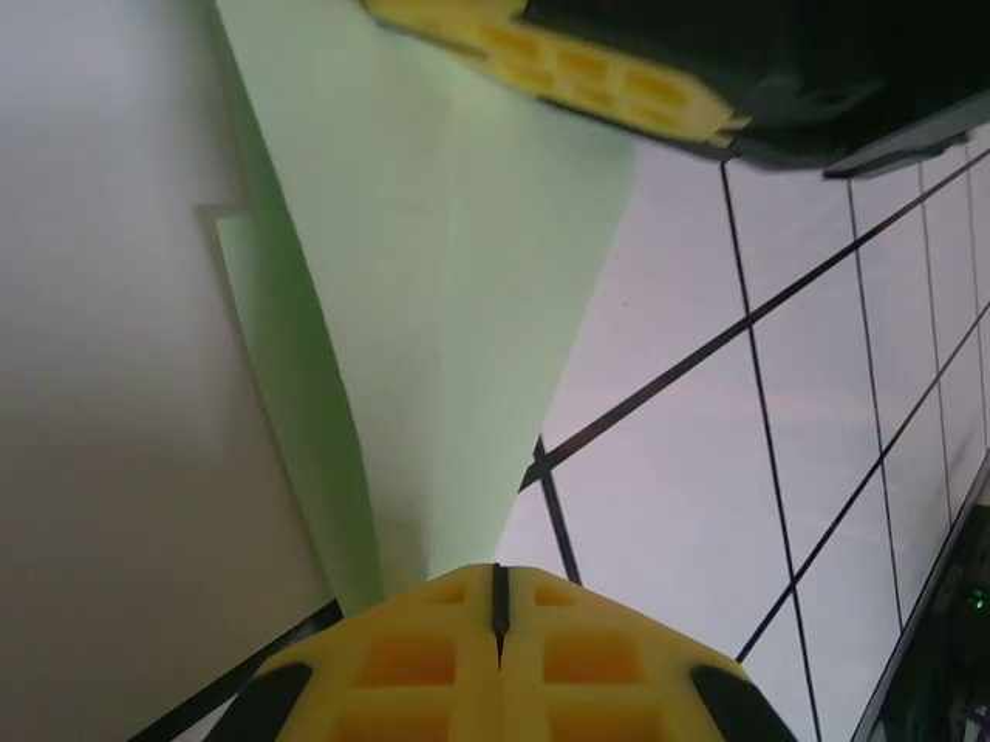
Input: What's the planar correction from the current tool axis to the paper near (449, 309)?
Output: Left 0.010 m, up 0.031 m.
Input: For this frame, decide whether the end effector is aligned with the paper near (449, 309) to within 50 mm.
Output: yes
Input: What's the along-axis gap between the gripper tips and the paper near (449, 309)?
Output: About 0.041 m.
